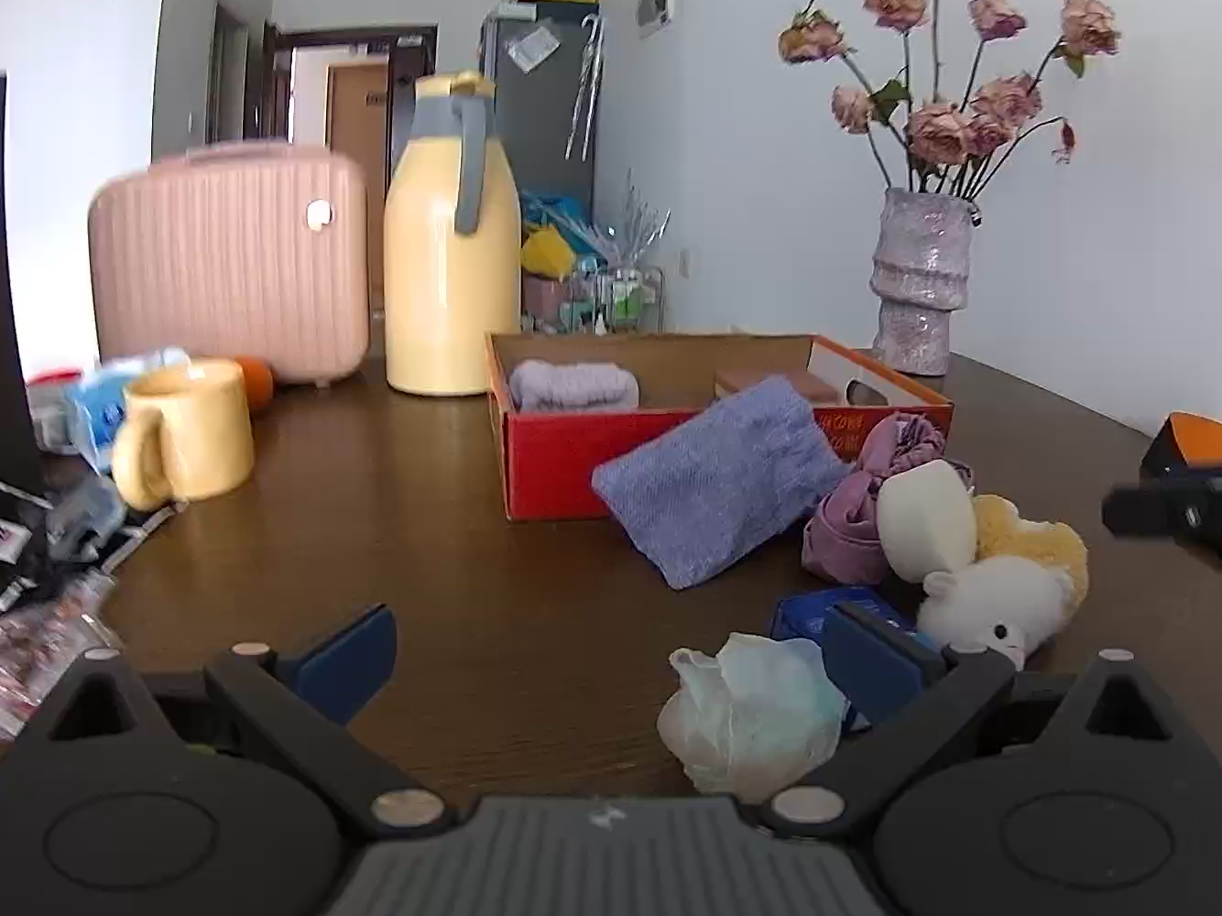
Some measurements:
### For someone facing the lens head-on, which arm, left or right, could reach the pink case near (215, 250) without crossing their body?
Right

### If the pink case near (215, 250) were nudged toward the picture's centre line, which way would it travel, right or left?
Right

